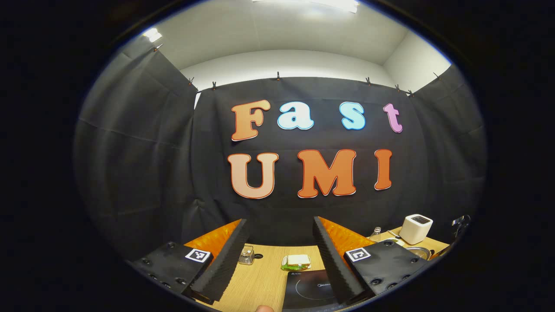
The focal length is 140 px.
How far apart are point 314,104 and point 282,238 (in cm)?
95.7

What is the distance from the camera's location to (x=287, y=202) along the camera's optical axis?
0.73 meters

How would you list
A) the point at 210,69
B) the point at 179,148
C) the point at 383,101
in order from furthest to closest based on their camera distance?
1. the point at 210,69
2. the point at 383,101
3. the point at 179,148

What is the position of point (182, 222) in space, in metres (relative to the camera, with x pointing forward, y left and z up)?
(0.570, 0.537, -0.411)

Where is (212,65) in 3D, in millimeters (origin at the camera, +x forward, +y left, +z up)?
(1331, 894, 1465)

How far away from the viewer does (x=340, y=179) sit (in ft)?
2.33

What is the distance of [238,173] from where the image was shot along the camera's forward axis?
77.7 cm

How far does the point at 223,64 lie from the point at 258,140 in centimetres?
149.9

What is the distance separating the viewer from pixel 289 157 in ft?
2.47

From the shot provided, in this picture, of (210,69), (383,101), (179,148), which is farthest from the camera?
(210,69)

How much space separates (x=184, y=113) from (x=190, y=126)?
0.11 m

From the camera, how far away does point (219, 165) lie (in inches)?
31.71

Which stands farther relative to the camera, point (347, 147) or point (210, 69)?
point (210, 69)

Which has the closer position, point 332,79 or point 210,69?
point 332,79

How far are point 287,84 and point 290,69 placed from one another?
0.70 metres

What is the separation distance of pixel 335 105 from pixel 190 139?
3.166ft

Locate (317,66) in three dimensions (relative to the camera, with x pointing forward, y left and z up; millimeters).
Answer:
(1228, -463, 1231)

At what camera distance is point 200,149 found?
2.596 feet

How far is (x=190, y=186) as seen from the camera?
2.350 feet

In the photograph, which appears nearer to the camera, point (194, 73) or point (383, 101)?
point (383, 101)

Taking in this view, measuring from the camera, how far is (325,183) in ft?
2.34

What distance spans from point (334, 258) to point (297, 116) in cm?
81.3

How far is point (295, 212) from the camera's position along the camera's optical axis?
0.72 meters
